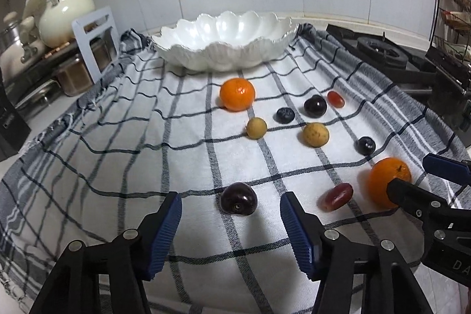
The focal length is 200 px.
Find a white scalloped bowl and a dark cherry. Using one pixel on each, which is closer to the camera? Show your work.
White scalloped bowl: at (223, 43), depth ≈ 24.9 cm
Dark cherry: at (238, 199), depth ≈ 15.0 cm
Compare the depths: 15.0 < 24.9
Closer: dark cherry
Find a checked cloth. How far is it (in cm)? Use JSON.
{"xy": [108, 169], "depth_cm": 20.6}
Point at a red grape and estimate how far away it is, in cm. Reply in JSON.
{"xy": [336, 198], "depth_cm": 14.5}
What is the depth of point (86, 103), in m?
0.311
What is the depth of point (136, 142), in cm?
23.2
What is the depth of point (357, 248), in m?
0.064
